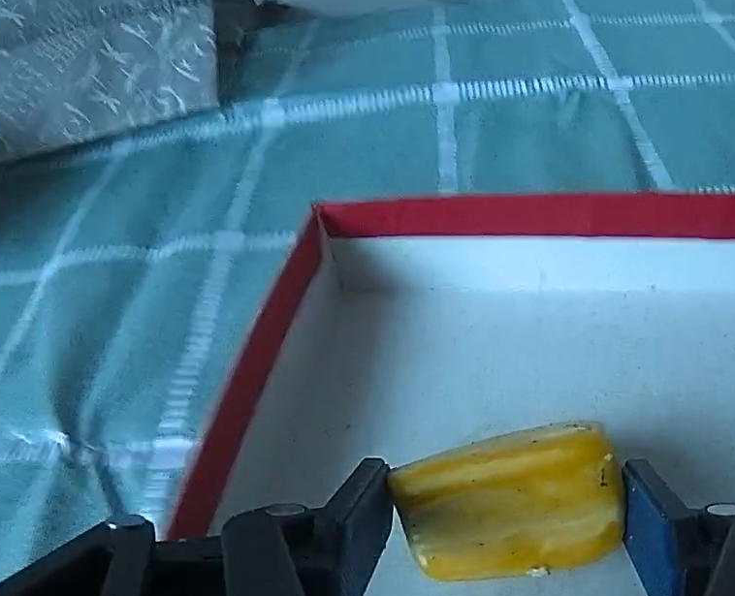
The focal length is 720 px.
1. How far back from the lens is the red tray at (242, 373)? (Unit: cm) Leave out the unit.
18.7
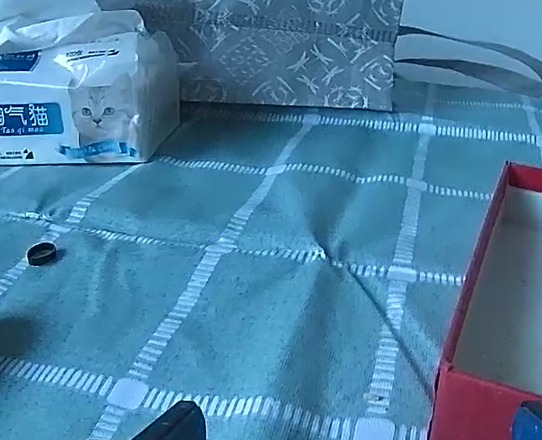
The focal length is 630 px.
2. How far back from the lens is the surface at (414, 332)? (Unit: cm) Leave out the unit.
24.4
